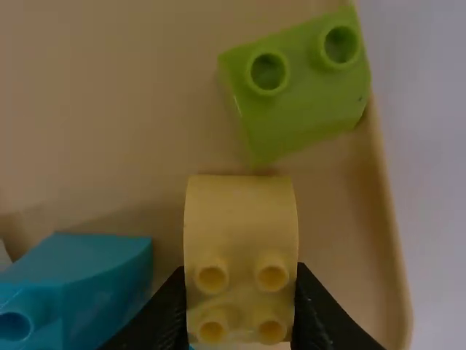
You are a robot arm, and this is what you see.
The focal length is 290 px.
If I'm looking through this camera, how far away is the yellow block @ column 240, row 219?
78 millimetres.
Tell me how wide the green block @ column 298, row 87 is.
34 millimetres.
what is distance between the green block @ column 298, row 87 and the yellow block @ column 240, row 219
37 millimetres.
